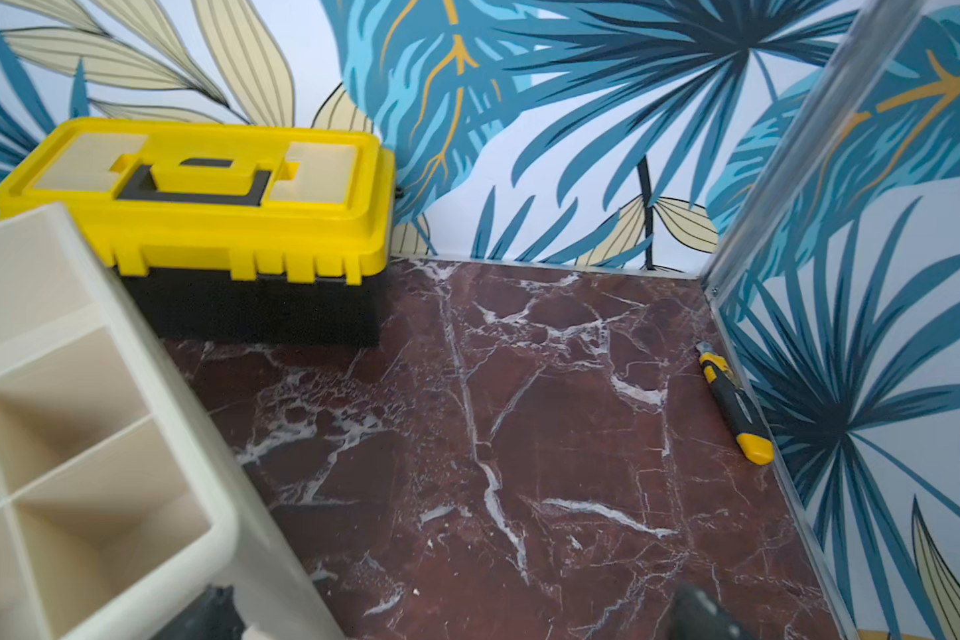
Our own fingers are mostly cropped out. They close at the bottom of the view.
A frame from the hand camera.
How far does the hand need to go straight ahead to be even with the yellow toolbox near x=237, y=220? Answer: Approx. 0.34 metres.
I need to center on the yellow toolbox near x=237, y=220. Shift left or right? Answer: Left, as far as I can tell.
